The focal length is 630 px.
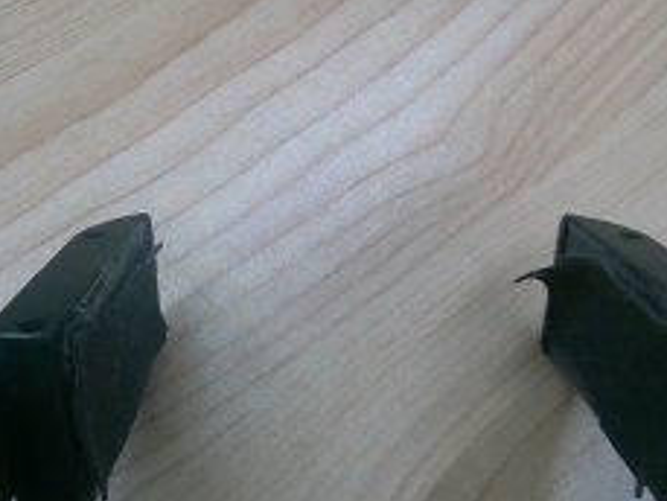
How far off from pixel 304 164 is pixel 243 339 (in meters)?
0.038

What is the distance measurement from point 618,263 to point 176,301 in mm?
70

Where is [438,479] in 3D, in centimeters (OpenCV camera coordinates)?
(1.6, 3.5, 9.7)

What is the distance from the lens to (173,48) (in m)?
0.139

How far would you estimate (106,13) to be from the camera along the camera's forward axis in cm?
14.3

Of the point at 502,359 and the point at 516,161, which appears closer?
the point at 502,359

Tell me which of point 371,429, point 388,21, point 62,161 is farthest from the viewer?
point 388,21

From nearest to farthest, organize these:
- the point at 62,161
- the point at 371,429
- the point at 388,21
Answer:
the point at 371,429 → the point at 62,161 → the point at 388,21

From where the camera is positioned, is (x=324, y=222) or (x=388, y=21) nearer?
(x=324, y=222)

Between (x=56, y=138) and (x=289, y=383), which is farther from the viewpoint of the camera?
(x=56, y=138)

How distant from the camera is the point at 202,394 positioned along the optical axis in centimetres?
10.2

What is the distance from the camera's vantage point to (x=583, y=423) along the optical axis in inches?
4.04

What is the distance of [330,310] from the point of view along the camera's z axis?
0.110 m

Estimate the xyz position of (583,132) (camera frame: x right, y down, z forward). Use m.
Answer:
(0.051, -0.024, 0.132)

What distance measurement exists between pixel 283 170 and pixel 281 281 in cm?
2.4

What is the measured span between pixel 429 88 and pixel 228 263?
58mm

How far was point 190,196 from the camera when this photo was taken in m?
0.120

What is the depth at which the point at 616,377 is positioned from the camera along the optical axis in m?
0.083

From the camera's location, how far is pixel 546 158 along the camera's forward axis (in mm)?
128

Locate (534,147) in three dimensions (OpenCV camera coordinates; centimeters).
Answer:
(4.0, -2.1, 12.9)

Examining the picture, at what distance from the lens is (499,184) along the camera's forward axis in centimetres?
12.5

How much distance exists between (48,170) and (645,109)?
122mm
